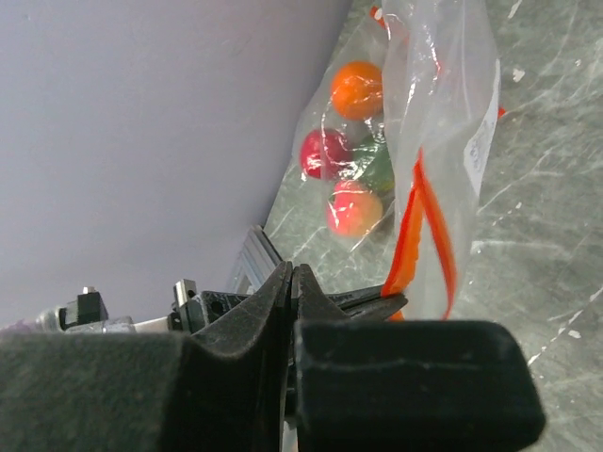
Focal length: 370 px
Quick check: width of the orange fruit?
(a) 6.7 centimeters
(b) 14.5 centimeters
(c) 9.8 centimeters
(a) 6.7 centimeters
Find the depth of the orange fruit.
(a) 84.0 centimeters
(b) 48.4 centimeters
(b) 48.4 centimeters
